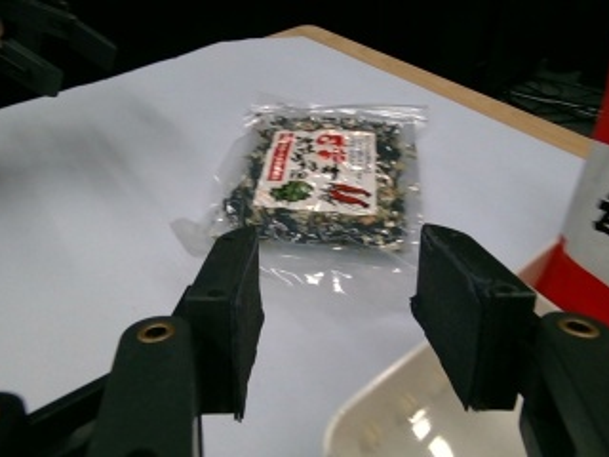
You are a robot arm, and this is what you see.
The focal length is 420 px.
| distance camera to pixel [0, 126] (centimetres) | 47.1 |
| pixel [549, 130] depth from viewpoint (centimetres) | 44.6 |
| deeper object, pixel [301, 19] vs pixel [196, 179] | pixel [301, 19] |
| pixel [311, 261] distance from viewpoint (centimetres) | 31.2 |
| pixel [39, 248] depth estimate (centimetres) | 33.4 |
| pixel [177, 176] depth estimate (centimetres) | 39.5 |
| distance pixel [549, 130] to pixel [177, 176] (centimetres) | 39.3 |
